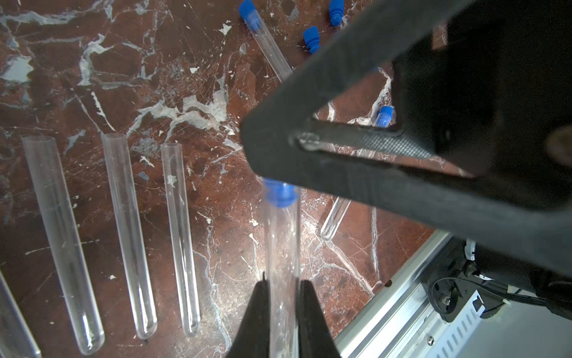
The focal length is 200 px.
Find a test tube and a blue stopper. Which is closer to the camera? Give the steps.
Test tube: at (118, 162), depth ≈ 16.1 cm
Blue stopper: at (310, 34), depth ≈ 20.6 cm
Comparison: 16.1 < 20.6
Closer to the camera: test tube
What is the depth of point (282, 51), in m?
0.210
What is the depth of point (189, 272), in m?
0.174
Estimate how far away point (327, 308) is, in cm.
21.4
